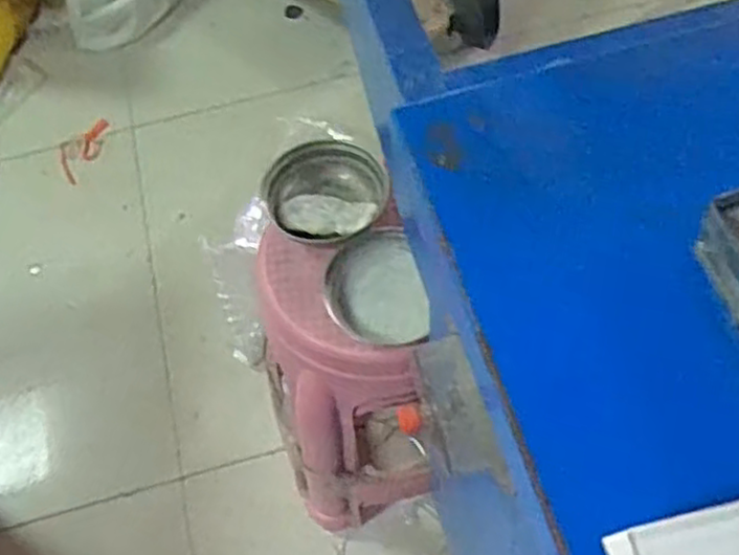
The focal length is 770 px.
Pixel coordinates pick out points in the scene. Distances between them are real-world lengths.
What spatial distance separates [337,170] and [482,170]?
597 millimetres

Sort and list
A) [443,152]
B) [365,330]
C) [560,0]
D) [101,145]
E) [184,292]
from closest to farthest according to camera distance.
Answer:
[443,152] → [365,330] → [184,292] → [101,145] → [560,0]

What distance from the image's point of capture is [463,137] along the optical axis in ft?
1.495

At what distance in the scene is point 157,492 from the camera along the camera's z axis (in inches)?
53.97

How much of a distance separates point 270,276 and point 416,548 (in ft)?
1.911

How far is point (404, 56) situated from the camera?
56.6 cm

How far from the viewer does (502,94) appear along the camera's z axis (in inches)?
18.73

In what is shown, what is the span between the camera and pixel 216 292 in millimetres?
1446

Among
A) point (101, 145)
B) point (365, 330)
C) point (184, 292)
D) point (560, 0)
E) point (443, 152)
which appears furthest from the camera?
point (560, 0)

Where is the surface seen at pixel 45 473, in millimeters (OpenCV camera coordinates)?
(-583, 353, 1393)

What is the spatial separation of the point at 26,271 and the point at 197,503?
0.701 metres

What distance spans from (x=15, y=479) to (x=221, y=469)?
0.367 m

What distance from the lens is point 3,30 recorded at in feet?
8.350

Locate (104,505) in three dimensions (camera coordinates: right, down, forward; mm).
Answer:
(-468, 401, 1363)

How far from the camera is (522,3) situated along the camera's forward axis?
7.089ft

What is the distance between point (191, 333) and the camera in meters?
1.555

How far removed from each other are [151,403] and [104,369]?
0.471 feet

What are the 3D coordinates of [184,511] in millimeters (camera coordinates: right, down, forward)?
(-322, 407, 1346)

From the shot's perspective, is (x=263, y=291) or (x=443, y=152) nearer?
(x=443, y=152)

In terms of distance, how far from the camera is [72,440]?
4.755 feet

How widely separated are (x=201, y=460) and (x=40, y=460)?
11.53 inches

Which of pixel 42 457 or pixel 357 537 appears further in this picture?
pixel 42 457
